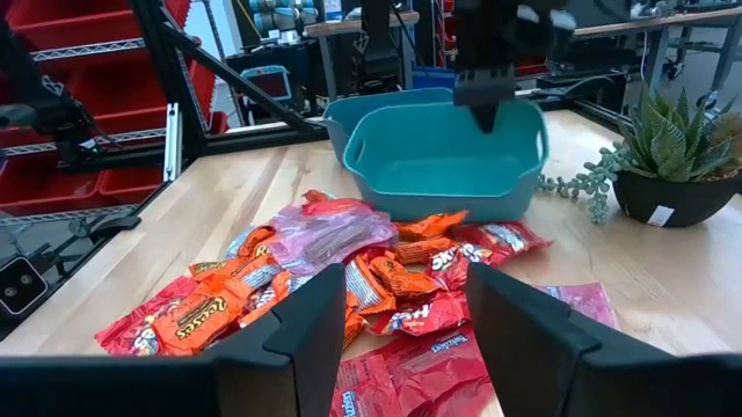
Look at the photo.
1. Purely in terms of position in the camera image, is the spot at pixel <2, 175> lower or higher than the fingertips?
The spot at pixel <2, 175> is higher in the camera image.
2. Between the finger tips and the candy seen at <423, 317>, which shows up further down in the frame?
The candy seen at <423, 317> is further down in the frame.
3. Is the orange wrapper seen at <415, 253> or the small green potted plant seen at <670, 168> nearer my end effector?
The nearer one: the orange wrapper.
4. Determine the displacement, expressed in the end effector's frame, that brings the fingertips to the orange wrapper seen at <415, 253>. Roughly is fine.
Shift 3cm to the right, 9cm down and 20cm forward.
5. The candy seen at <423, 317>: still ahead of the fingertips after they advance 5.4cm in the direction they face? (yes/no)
yes
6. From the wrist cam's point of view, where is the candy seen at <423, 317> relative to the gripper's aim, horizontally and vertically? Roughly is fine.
Translate 2cm to the right and 11cm down.
